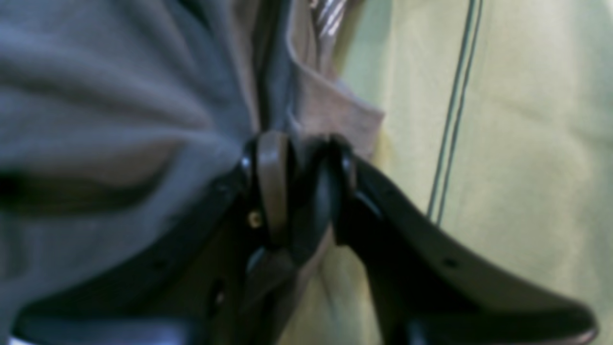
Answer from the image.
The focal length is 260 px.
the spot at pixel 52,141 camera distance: 11 centimetres
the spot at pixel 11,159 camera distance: 10 centimetres
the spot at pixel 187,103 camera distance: 12 centimetres
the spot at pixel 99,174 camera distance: 11 centimetres
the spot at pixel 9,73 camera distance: 11 centimetres
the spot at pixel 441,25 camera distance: 17 centimetres
